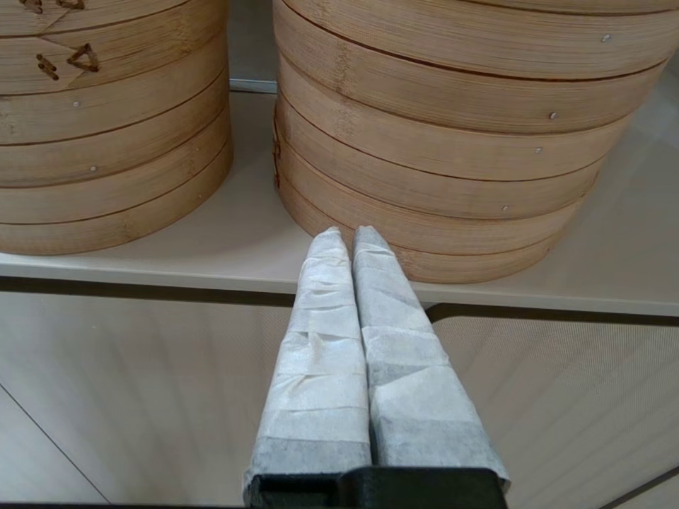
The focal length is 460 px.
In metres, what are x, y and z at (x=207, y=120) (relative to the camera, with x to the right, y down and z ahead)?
(-0.100, -0.101, 0.339)

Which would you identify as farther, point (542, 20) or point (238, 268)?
point (238, 268)

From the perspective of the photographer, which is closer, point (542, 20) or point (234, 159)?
point (542, 20)

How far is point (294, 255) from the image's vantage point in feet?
1.105

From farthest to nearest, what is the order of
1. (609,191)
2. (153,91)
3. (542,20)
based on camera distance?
(609,191)
(153,91)
(542,20)

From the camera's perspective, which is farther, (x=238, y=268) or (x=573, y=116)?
(x=238, y=268)

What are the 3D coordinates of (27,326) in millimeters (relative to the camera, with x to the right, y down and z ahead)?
(-249, 58, 344)

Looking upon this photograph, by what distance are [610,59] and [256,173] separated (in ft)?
0.897

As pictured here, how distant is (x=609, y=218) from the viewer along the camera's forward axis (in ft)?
1.209

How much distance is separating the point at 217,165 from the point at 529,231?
9.56 inches

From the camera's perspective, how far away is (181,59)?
0.934ft

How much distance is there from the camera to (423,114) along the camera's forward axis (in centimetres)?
23.4

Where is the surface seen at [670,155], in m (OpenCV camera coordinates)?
(0.298, -0.089, 0.429)

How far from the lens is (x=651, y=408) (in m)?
0.432

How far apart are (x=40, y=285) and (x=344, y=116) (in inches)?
10.19

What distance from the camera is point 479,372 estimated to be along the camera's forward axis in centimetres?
38.2

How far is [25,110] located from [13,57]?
0.099 feet

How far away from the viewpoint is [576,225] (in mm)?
360

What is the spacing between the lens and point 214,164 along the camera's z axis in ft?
1.211

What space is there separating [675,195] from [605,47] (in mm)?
249

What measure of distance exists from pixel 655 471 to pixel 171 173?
2.069 feet

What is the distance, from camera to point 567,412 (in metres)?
0.439

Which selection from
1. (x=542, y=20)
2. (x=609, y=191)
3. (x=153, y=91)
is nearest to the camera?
(x=542, y=20)
